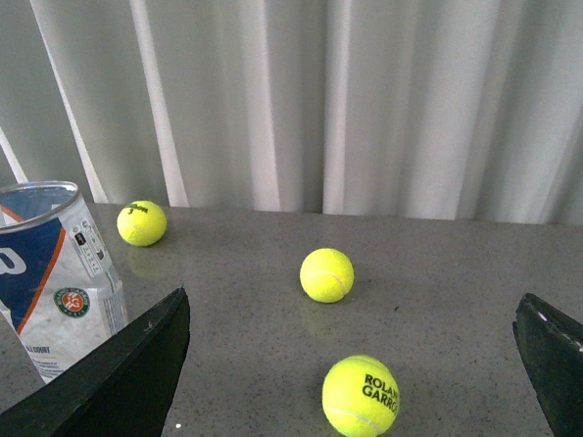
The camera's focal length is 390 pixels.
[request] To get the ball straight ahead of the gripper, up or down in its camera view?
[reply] Down
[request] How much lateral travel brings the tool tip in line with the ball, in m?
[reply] 0.029 meters right
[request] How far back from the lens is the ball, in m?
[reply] 0.311 meters
